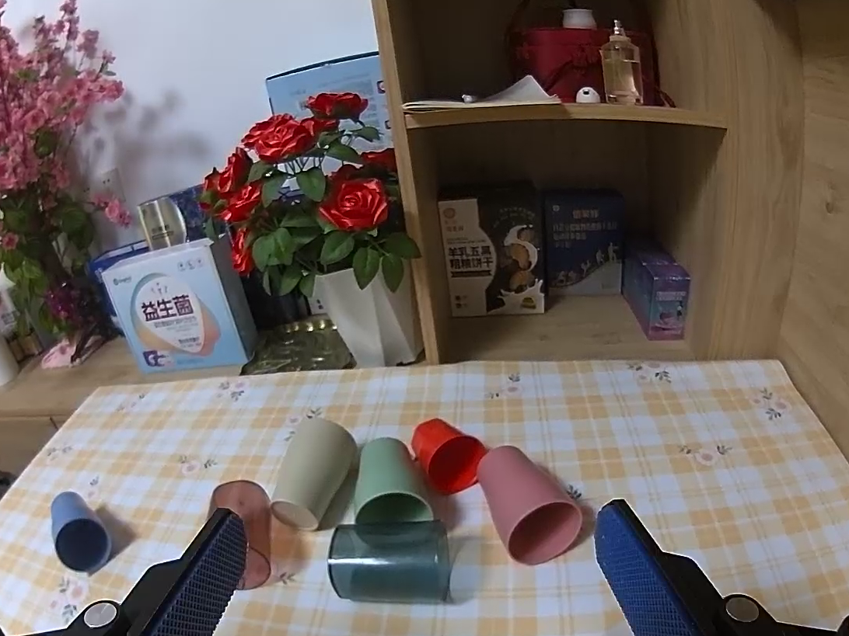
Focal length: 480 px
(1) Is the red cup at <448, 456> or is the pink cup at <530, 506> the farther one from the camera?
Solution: I'd go with the red cup.
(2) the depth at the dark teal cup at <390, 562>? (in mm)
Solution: The camera is 359 mm from the dark teal cup at <390, 562>.
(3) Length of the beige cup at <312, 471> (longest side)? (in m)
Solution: Probably 0.118 m.
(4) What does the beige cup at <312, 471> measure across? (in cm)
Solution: Looks like 6.9 cm.
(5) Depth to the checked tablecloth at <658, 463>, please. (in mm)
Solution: Approximately 477 mm.
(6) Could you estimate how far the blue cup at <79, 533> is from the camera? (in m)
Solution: It's 0.454 m away.
